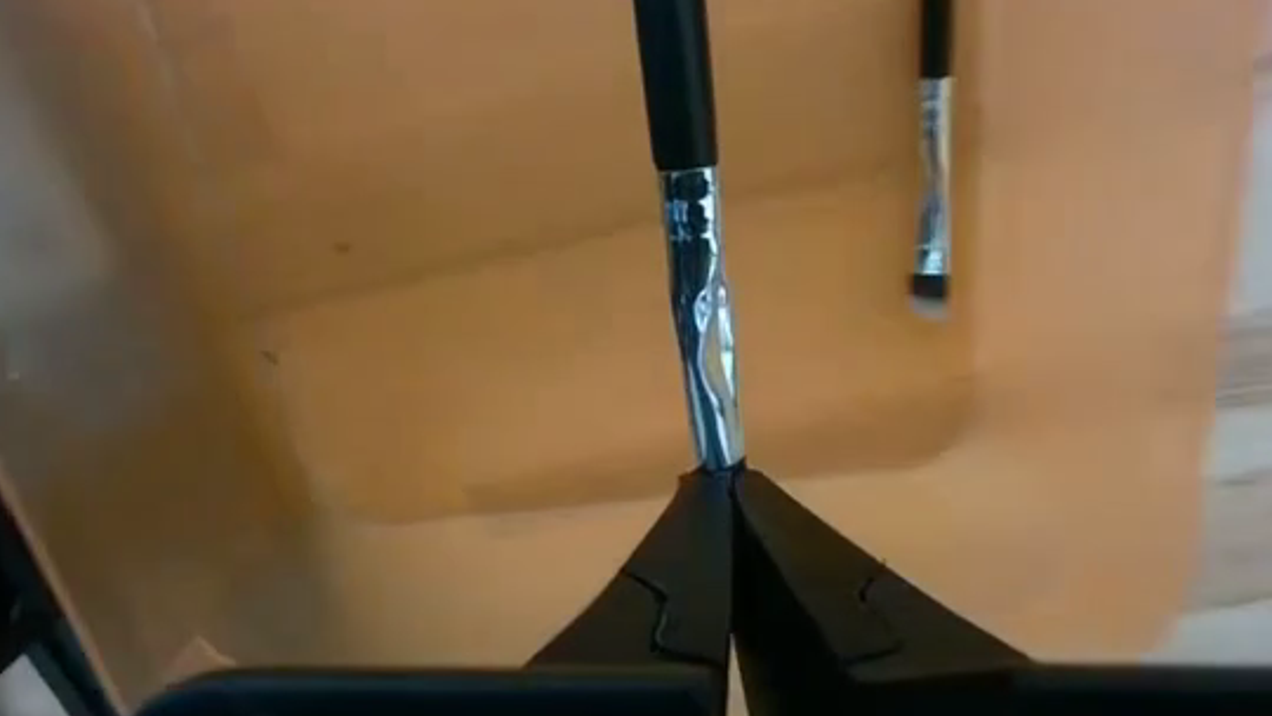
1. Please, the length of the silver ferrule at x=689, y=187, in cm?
4.0 cm
